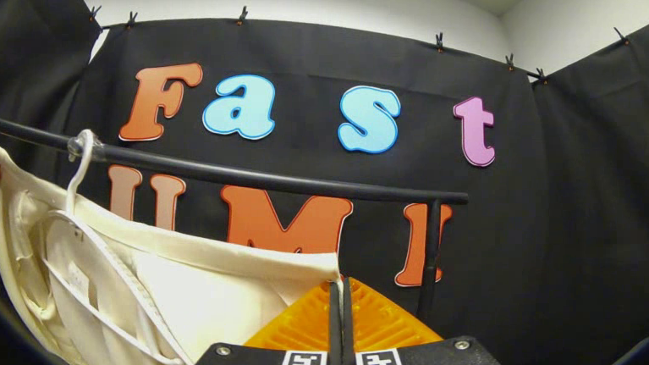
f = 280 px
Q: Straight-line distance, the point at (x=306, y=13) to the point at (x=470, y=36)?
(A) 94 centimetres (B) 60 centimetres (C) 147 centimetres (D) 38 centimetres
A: (C) 147 centimetres
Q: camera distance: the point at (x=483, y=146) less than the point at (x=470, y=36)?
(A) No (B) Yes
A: (B) Yes
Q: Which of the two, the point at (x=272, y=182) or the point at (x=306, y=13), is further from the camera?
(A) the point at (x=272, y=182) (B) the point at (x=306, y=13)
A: (B) the point at (x=306, y=13)
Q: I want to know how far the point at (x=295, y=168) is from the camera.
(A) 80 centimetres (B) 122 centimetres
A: (A) 80 centimetres
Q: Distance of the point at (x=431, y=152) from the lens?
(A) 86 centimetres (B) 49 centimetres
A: (A) 86 centimetres
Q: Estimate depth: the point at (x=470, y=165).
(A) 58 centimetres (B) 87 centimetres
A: (B) 87 centimetres
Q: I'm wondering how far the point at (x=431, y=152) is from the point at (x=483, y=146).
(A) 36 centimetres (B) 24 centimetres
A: (B) 24 centimetres
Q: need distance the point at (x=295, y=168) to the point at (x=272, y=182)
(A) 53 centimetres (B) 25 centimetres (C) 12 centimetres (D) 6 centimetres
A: (A) 53 centimetres
